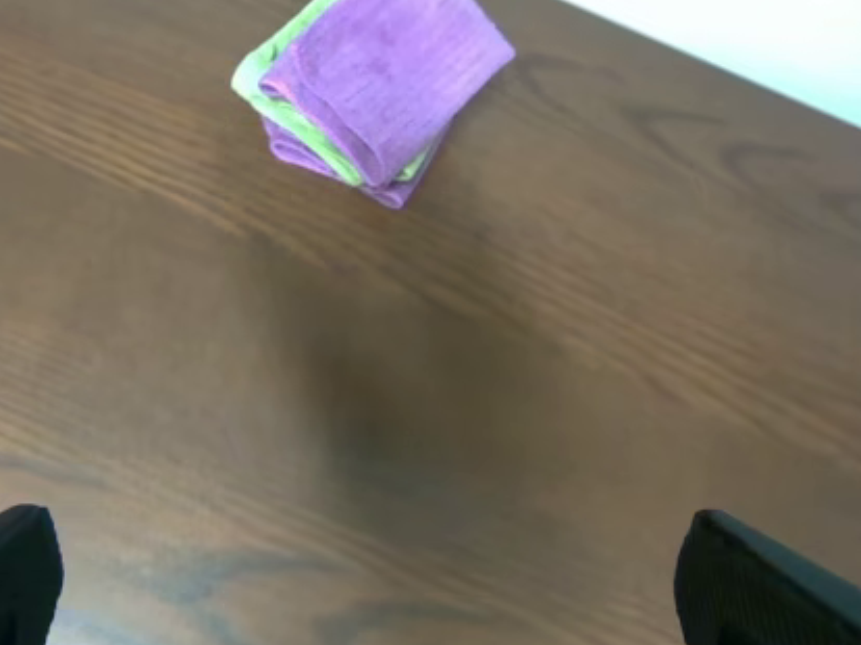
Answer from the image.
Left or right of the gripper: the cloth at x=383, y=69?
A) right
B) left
A
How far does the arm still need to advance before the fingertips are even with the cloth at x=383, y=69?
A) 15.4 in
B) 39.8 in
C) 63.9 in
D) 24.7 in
A
